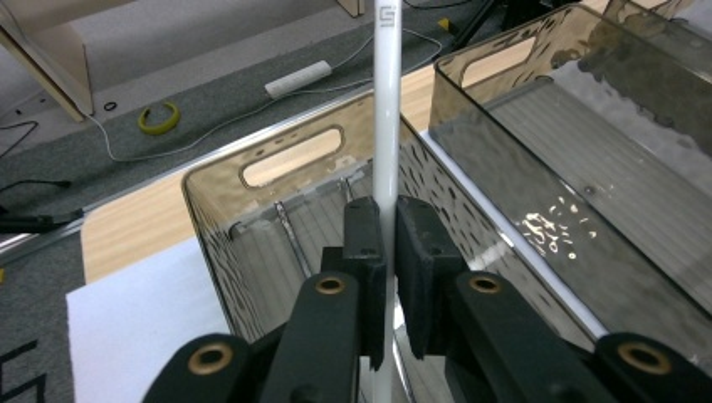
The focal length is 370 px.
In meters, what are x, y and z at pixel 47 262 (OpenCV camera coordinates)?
(-0.908, 0.179, 1.065)

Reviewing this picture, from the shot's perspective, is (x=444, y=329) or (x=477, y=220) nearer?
(x=444, y=329)

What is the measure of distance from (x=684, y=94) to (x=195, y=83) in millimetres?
1553

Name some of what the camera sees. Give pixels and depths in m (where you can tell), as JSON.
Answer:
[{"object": "stick", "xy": [387, 118], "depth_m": 0.090}, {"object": "bin", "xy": [209, 209]}]

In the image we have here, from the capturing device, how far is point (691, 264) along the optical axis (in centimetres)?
25.9

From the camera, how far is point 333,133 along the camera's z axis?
0.28 metres

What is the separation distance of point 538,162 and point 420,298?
18.8 cm

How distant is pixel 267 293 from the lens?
27.2 centimetres

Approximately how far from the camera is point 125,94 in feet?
4.82

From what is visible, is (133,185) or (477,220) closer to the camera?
(477,220)

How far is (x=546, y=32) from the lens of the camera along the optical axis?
32.4 cm

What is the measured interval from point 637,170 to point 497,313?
0.33 metres

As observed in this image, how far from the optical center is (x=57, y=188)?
1224 mm

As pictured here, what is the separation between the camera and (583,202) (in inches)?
8.24

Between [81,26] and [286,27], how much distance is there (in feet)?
3.48

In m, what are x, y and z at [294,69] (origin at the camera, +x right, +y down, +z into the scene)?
(-0.247, -0.536, 1.472)

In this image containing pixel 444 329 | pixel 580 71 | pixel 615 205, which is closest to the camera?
pixel 444 329

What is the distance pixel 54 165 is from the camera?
4.222ft
